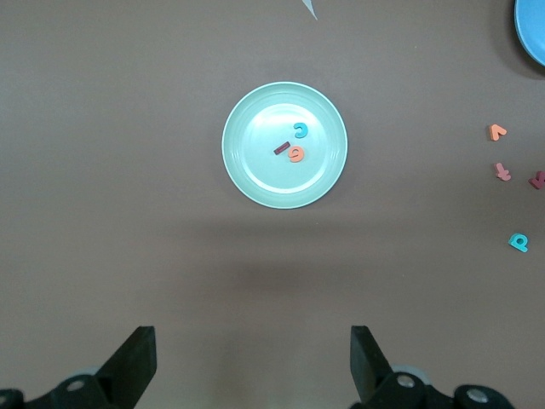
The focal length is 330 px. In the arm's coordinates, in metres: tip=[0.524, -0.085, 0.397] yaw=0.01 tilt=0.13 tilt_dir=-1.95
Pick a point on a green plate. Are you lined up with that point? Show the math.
Green plate: pixel (277, 182)
Spot straight below the gripper: (280, 197)
Offset right in the picture ≈ -0.005 m
Offset up in the picture ≈ 0.024 m
Picture right, in the arm's axes = (cos(yaw), sin(yaw)) = (cos(0.01), sin(0.01)) = (1.000, 0.010)
Picture up, in the arm's axes = (-sin(yaw), cos(yaw)) = (-0.010, 1.000)
Move = offset right · picture right + offset up · picture up = -0.005 · (1.000, 0.010) + 0.024 · (-0.010, 1.000) = (-0.005, 0.024) m
Goal = tip + move = (0.524, -0.085) + (-0.005, 0.024) = (0.519, -0.061) m
Distance to move = √((-0.005)² + 0.024²) = 0.025 m
Lined up (within 0.02 m)? 0.025 ≥ 0.02, so no
